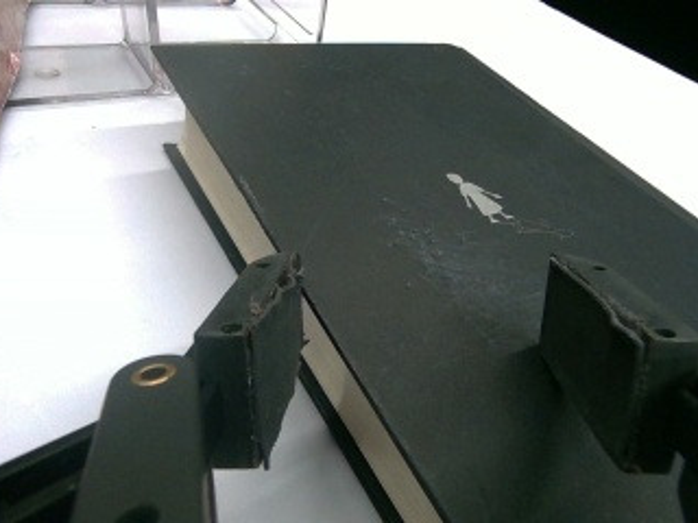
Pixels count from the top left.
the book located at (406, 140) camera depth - 8.3 in.
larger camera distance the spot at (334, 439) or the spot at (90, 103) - The spot at (90, 103).
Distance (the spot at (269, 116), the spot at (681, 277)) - 7.0 in.
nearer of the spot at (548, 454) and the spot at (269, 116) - The spot at (548, 454).
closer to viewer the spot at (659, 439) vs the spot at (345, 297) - The spot at (659, 439).
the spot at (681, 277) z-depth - 6.8 in.
